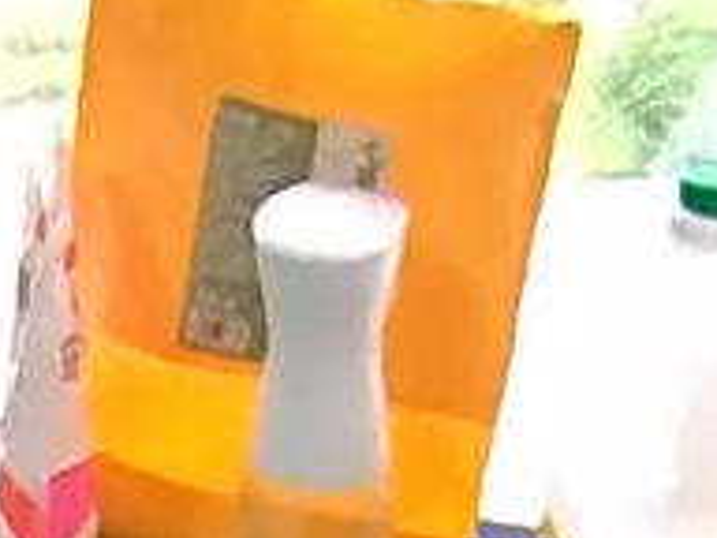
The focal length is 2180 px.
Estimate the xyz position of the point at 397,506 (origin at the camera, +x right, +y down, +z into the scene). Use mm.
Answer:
(15, 89, 817)

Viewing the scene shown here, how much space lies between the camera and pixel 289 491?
2.637 ft

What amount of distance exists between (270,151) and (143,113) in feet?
0.20

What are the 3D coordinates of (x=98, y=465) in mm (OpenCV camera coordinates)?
(-98, 74, 815)

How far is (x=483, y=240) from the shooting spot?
0.85m

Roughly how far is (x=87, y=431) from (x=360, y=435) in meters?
0.11

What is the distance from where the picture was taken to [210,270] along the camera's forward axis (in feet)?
2.68

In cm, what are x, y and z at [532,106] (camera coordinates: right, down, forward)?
(6.2, -5.8, 78.7)

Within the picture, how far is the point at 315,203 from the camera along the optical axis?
2.468 ft

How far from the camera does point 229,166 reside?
814 mm

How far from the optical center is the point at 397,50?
0.78 m

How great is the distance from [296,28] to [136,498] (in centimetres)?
19.4

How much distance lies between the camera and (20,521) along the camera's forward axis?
77.7cm

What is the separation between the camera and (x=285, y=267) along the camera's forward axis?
28.61 inches

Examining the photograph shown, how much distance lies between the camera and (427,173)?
2.715 ft

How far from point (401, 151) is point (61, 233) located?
0.14m
